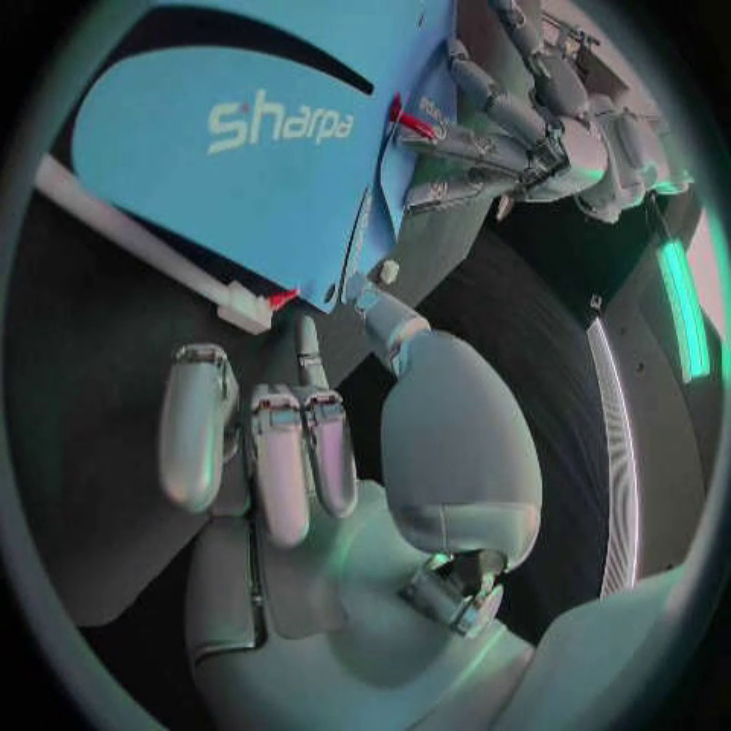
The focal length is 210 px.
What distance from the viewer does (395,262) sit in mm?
254

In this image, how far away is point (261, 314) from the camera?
114mm

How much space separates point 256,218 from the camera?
0.084 metres

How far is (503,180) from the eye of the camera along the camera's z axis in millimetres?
117

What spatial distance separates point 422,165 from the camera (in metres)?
0.154

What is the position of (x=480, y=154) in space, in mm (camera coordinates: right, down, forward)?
(89, -126, 107)

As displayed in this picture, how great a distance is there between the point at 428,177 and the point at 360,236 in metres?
0.087

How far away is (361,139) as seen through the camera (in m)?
0.106

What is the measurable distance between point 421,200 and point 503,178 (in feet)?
0.251

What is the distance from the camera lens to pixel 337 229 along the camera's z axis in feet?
0.450

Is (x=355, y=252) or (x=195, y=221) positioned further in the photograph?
(x=355, y=252)

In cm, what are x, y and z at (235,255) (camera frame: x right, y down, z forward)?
(-6.0, -4.2, 8.3)

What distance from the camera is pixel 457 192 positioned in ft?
0.482

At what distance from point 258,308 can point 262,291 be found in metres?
0.018

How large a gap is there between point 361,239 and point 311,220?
0.063 meters

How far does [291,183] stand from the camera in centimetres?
8.9

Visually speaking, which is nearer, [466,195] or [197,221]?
[197,221]

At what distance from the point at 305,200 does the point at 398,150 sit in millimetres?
93

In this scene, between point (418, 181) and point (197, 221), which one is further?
point (418, 181)

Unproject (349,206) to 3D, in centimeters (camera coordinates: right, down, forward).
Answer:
(-0.8, -9.3, 13.4)
